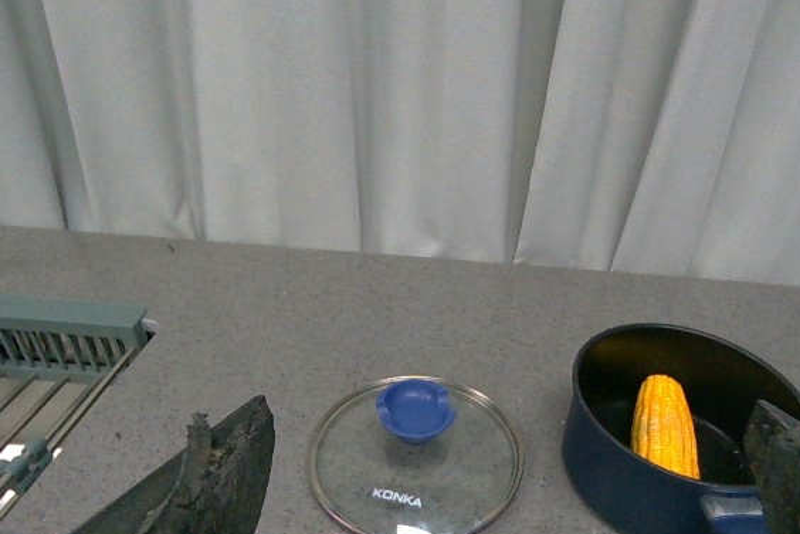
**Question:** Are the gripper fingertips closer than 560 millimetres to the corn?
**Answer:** yep

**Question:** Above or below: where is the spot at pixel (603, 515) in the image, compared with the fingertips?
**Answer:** The spot at pixel (603, 515) appears below the fingertips in the image.

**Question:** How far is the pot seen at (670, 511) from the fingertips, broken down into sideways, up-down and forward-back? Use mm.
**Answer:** Relative to the gripper's fingertips, the pot is positioned 131 millimetres right, 228 millimetres down and 174 millimetres forward.

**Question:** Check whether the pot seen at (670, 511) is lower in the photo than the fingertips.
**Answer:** Yep.

